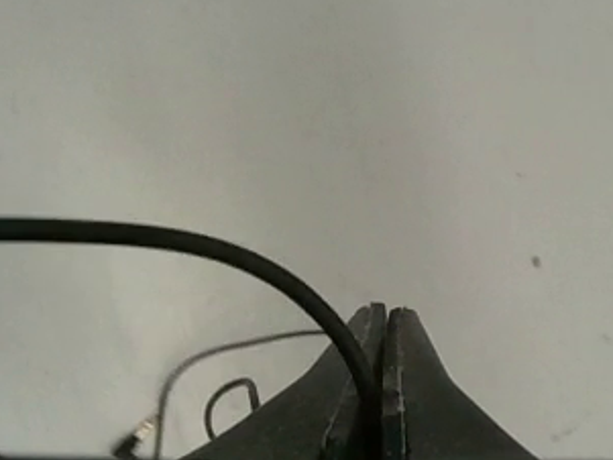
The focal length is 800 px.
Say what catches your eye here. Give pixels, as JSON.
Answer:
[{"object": "thin black cord", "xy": [74, 235]}]

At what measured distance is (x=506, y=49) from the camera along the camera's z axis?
19.54 inches

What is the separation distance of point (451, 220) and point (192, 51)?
0.581 ft

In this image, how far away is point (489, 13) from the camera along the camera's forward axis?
1.627 feet

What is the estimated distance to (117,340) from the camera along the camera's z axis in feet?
1.403

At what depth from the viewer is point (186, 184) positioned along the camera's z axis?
0.443 meters

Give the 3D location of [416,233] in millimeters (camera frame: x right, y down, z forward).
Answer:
(66, 2, 472)

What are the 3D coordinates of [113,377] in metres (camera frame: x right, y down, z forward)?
(-0.097, 0.076, 0.426)

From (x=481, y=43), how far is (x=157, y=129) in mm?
205

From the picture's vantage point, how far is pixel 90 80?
43.7cm

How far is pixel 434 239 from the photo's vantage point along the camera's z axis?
0.474 m

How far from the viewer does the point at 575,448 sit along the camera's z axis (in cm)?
48.4

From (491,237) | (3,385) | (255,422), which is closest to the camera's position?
(255,422)

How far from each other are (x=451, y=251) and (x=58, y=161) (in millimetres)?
223

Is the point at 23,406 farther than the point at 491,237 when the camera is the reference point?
No

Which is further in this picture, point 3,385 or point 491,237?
point 491,237

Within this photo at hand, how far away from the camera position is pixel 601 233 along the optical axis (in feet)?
1.646

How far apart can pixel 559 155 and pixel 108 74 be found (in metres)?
0.274
